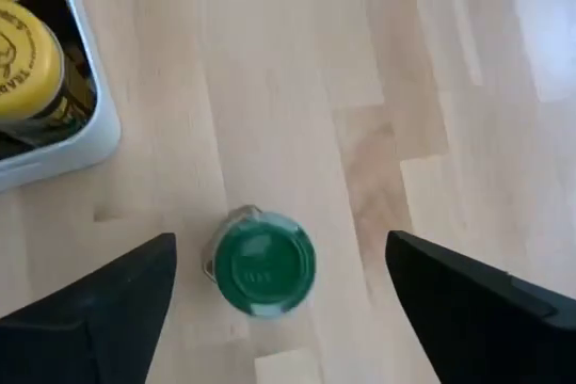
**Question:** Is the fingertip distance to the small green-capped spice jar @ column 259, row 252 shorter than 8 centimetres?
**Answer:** Yes.

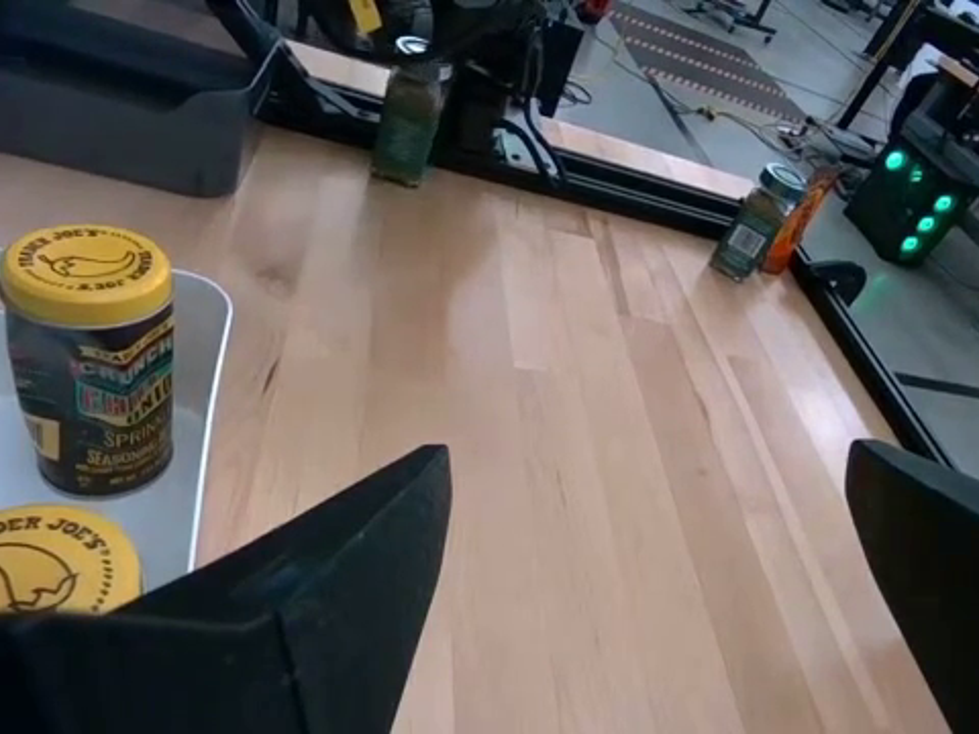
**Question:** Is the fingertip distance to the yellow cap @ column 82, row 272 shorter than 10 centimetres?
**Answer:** No.

